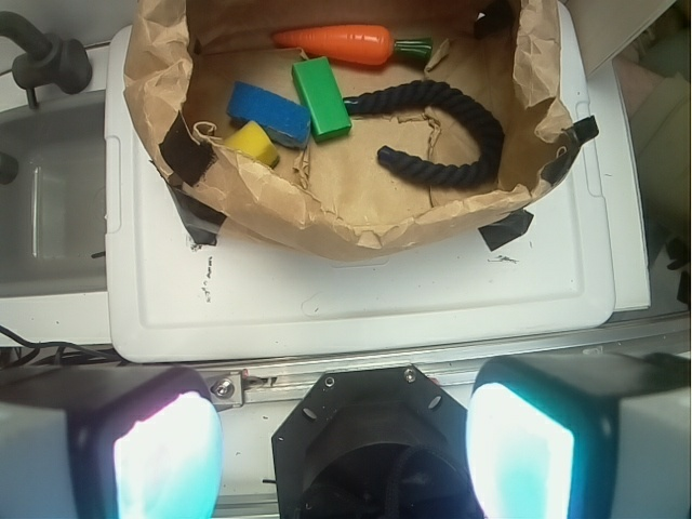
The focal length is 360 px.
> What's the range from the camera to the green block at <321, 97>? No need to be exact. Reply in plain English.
Relative to the camera, the green block at <321, 97> sits at a depth of 28 cm.
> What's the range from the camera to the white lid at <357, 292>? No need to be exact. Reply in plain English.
Relative to the camera, the white lid at <357, 292> sits at a depth of 29 cm.
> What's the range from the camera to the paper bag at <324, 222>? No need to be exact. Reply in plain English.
Relative to the camera, the paper bag at <324, 222> sits at a depth of 18 cm.
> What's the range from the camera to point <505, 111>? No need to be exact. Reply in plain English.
Relative to the camera, point <505, 111> sits at a depth of 28 cm.
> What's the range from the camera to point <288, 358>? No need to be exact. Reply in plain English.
Relative to the camera, point <288, 358> sits at a depth of 28 cm.
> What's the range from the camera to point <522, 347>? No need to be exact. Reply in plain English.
Relative to the camera, point <522, 347> sits at a depth of 28 cm.
